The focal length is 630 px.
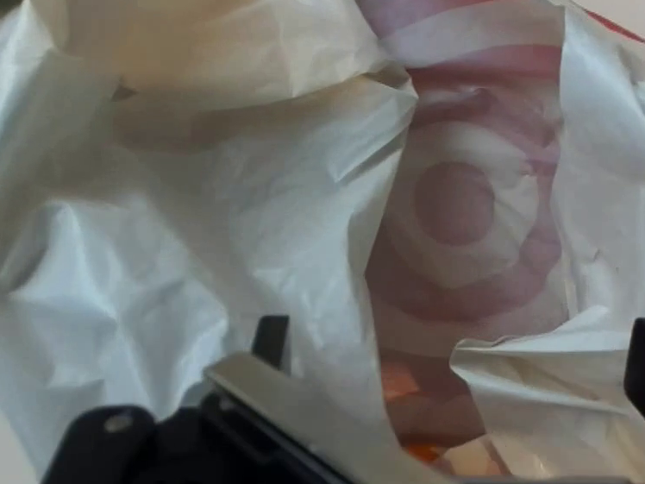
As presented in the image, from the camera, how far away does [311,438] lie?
9.1 centimetres

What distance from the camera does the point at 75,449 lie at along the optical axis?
0.094 meters

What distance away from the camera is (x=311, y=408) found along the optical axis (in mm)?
100

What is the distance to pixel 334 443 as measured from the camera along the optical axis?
9.0 centimetres

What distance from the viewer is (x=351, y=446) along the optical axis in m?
0.089

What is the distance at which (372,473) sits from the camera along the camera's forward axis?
0.084m

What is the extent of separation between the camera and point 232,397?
0.357 feet

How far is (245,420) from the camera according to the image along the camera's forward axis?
104 mm
